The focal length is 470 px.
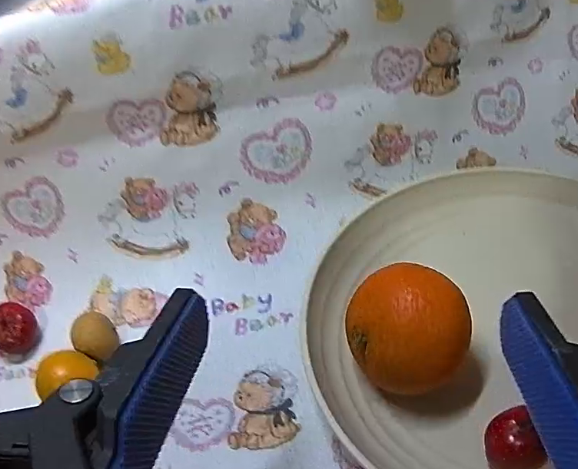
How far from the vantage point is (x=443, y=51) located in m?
0.224

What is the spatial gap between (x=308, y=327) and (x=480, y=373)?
73 millimetres

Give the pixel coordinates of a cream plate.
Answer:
(507, 212)

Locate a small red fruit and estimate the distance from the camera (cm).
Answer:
(513, 442), 13.5 cm

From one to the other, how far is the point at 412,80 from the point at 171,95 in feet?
0.402

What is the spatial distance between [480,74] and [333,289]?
5.74 inches

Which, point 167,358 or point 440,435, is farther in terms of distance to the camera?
point 440,435

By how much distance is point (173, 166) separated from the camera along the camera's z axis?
0.226 metres

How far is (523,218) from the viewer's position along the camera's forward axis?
232 millimetres

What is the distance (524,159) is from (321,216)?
12.8cm

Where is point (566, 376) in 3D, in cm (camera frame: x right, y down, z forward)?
(5.1, 2.9, 7.6)

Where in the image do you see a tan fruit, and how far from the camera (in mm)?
[94, 335], 199 mm

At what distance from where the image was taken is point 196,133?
0.725 ft

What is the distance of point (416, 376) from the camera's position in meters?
0.153

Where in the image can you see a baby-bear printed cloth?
[215, 150]

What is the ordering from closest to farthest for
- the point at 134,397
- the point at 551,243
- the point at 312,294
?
1. the point at 134,397
2. the point at 312,294
3. the point at 551,243

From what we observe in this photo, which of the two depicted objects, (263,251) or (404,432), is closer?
(404,432)

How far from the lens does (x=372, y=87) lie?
228 millimetres

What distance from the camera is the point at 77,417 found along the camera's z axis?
2.87 inches

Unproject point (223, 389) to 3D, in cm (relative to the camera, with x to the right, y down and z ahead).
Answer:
(-2.9, 6.7, 19.4)

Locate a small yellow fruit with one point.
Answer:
[65,373]

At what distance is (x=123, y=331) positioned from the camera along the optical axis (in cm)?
22.2
